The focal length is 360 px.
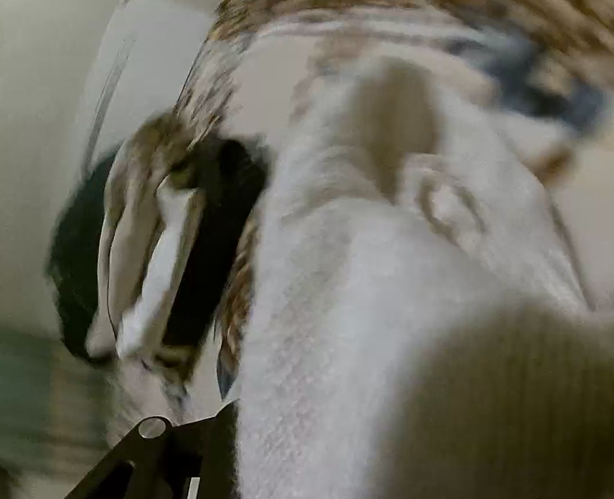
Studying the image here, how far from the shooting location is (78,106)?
1.129 meters

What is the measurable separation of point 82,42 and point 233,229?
55.23 inches

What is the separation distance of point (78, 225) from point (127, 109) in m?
0.660

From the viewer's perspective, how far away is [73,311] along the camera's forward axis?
860mm

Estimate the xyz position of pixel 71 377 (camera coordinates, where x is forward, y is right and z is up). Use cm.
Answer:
(146.4, -122.2, -64.5)

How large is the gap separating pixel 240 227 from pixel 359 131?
0.162 m

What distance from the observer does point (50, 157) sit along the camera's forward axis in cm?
115.1

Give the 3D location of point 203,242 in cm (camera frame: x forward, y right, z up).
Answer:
(25.2, -7.4, 0.5)

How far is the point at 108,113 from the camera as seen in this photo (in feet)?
3.907

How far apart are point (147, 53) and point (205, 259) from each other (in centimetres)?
130.7

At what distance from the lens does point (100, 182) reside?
2.595 feet

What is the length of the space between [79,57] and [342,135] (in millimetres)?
1510

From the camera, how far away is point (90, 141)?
118.9cm

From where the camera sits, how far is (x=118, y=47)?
110.3cm

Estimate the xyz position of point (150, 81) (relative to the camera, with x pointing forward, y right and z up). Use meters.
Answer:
(1.203, -0.633, 0.639)

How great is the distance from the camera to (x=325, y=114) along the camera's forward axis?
0.106m

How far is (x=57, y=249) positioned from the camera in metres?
0.802

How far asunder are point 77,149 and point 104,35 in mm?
465
